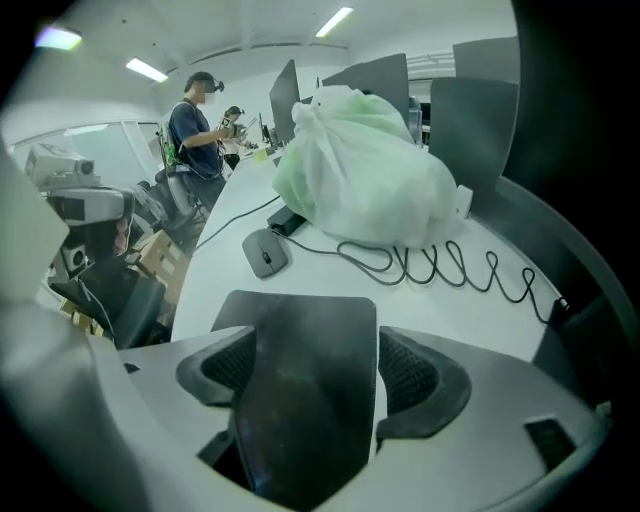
Relative to the camera, point (294, 361) sits at a depth of 13.3 centimeters.
From point (241, 196) to point (388, 147) it is 51.6 centimeters.
Out of point (341, 285) and point (241, 196), closest to the camera is point (341, 285).
The camera sees point (337, 368) at a depth of 12.3 centimeters.
